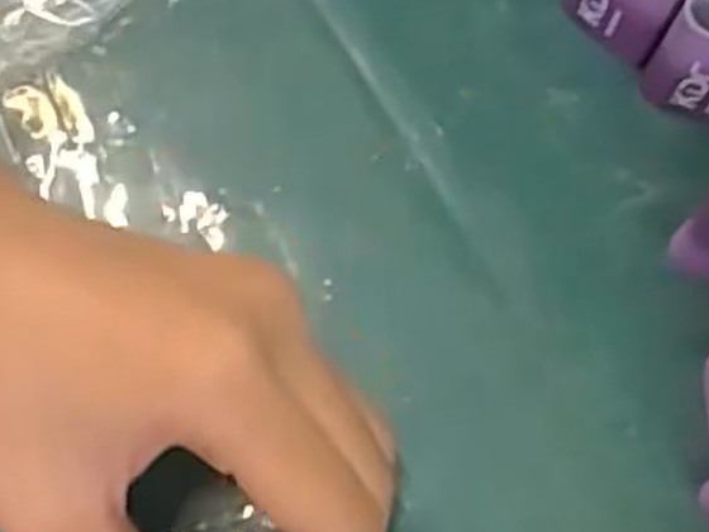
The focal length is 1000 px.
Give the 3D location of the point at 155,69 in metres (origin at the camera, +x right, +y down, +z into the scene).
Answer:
(-0.062, -0.061, 0.310)

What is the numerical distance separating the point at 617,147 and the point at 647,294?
0.04 m

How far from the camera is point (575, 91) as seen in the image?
30.0 cm

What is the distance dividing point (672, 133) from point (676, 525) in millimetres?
111

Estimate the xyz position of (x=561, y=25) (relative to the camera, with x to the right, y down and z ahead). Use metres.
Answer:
(0.062, -0.072, 0.301)

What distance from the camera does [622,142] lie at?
29.6 centimetres

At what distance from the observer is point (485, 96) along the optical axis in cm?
31.0

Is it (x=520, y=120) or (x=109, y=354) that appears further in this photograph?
(x=520, y=120)

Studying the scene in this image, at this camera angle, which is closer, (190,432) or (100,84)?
(190,432)

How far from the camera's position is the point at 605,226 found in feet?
0.96

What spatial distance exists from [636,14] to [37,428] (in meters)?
0.19

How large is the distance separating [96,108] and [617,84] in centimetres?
15.8

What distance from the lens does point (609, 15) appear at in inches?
11.35

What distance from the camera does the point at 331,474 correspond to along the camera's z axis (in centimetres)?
19.3

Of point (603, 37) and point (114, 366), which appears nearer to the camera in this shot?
point (114, 366)

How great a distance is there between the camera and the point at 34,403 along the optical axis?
19.0 cm

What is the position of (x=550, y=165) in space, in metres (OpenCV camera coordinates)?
(0.059, -0.030, 0.301)

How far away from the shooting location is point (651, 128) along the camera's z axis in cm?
29.4

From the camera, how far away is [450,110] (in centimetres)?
31.3

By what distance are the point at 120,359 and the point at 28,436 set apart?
24 millimetres

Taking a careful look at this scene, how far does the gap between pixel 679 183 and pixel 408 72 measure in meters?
0.09
